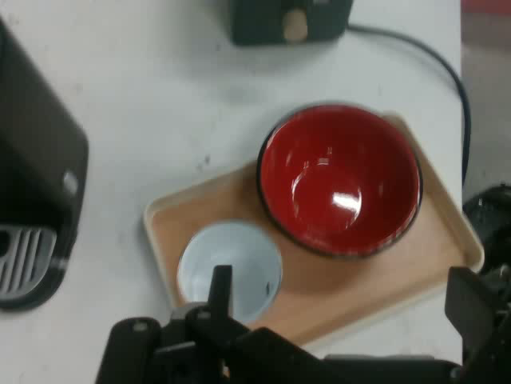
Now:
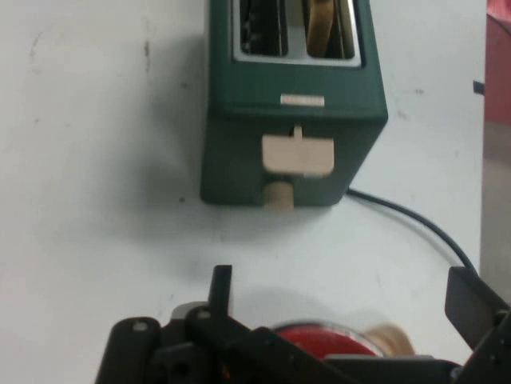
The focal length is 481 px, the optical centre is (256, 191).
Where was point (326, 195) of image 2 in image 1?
[332, 26]
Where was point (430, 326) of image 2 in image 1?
[424, 121]
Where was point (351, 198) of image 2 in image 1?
[352, 33]
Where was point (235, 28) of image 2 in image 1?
out of view
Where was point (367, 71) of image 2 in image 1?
out of view
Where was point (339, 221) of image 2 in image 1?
[346, 52]
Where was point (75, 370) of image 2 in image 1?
[156, 168]
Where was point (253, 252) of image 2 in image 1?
[279, 81]
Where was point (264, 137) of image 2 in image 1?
out of view
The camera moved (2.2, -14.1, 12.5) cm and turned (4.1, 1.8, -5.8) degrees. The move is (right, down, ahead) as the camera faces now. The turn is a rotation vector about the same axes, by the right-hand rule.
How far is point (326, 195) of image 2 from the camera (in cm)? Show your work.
Match in image 1: (332, 26)
Lens distortion: small
Corrected for the turn = (332, 26) rotated by (-4.1, -1.8, 5.8) degrees = (329, 72)
Parallax in y = 72 - 195 = -123 px
Pixels from centre = 72 - 191 = -119 px
Depth = (focal length * move down - pixels from centre * move ahead) / parallax = (481 * (-14.1) - (-119) * 12.5) / (-123) = (-6782.1 - (-1487.5)) / (-123) = -5294.6 / (-123) = 43.0 cm
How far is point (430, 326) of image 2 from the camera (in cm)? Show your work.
Match in image 1: (424, 121)
Lens distortion: small
Corrected for the turn = (424, 121) rotated by (-4.1, -1.8, 5.8) degrees = (411, 173)
Parallax in y = 173 - 326 = -153 px
Pixels from centre = 173 - 191 = -18 px
Depth = (focal length * move down - pixels from centre * move ahead) / parallax = (481 * (-14.1) - (-18) * 12.5) / (-153) = (-6782.1 - (-225)) / (-153) = -6557.1 / (-153) = 42.9 cm
